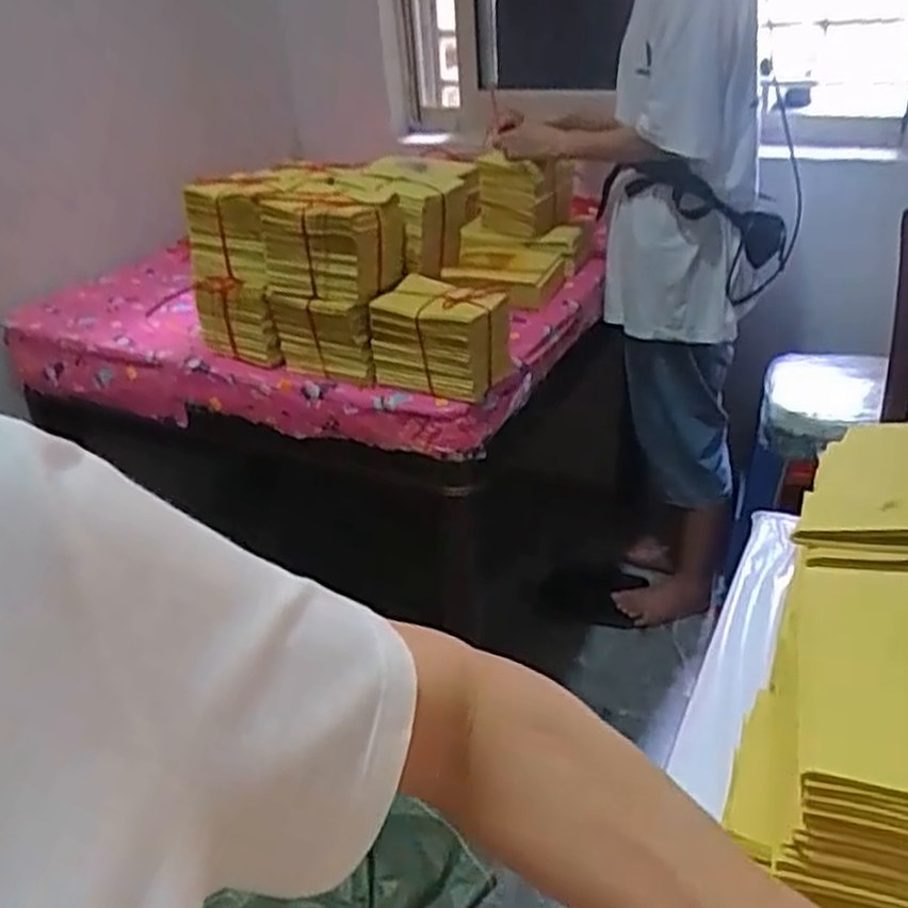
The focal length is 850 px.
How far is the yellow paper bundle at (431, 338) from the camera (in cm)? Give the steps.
Edges: (369, 338), (509, 338)
Real size ≈ 19.5 cm
Apparent size = 509 - 369 = 140 px
Depth = focal length · real size / apparent size = 850 · 19.5 / 140 = 118.4 cm
